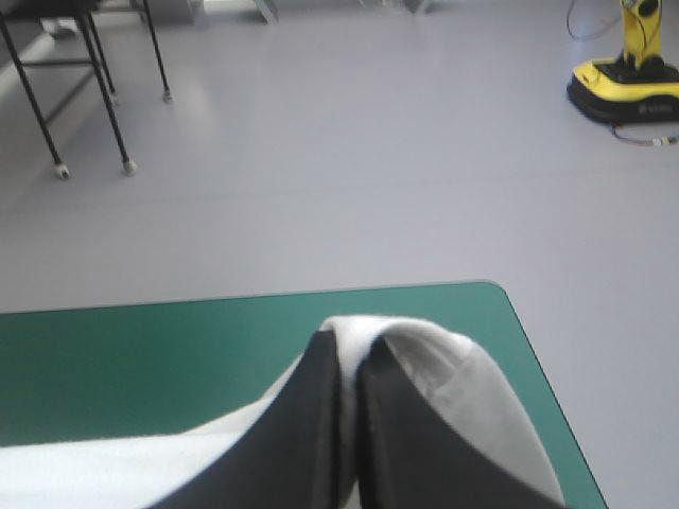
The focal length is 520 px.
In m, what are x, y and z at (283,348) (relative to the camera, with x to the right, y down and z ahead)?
(-0.078, 0.170, 0.753)

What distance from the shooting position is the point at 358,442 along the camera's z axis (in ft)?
0.339

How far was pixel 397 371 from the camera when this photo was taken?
97mm

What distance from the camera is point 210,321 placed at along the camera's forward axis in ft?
2.613

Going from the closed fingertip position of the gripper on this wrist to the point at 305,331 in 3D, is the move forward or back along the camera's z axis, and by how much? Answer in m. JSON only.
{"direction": "forward", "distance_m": 0.656}

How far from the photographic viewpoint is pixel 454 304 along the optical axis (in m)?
0.809

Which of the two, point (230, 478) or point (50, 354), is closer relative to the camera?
point (230, 478)

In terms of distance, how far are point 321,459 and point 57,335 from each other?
2.710 ft

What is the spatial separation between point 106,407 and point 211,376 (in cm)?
13.3

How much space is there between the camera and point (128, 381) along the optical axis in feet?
2.323

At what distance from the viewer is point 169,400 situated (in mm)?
684

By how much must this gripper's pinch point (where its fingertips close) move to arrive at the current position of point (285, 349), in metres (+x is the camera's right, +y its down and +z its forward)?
(-0.077, 0.139, 0.628)

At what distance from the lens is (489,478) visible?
0.065 metres

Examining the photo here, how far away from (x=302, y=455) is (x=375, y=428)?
13 mm

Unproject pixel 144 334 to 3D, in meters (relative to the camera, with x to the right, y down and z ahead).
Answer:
(-0.286, 0.155, 0.778)

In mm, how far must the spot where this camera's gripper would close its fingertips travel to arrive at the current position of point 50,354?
763

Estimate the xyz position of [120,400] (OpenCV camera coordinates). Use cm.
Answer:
(-28.2, 22.1, 68.4)

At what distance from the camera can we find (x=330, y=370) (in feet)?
0.322

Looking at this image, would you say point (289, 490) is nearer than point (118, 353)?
Yes

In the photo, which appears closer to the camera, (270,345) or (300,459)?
(300,459)

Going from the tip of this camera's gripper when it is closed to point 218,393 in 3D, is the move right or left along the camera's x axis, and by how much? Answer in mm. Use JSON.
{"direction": "left", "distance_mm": 159}

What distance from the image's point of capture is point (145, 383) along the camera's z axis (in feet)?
2.317

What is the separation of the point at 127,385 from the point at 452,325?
1.504 ft
